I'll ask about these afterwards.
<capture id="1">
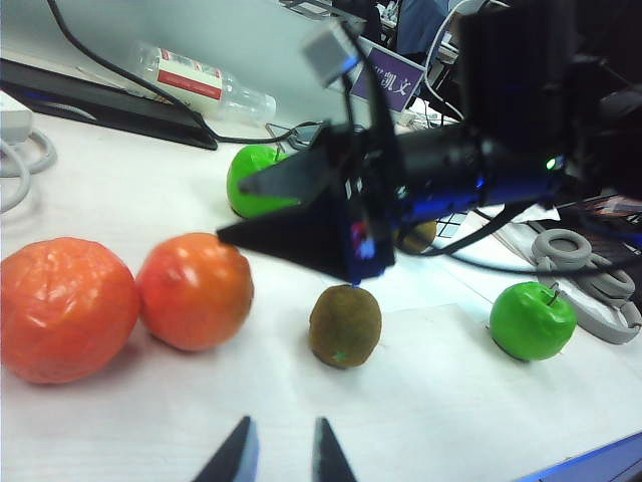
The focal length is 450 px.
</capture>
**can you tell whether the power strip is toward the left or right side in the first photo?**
left

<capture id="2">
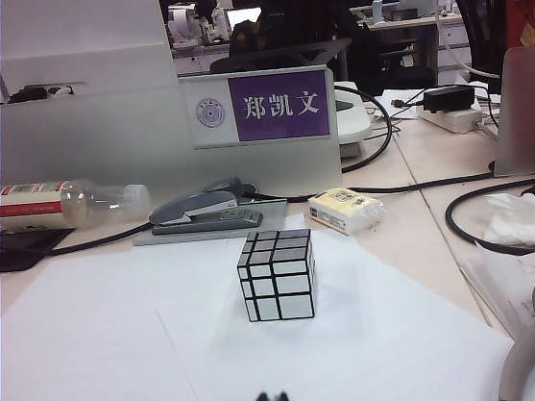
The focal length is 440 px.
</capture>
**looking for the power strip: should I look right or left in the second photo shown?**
right

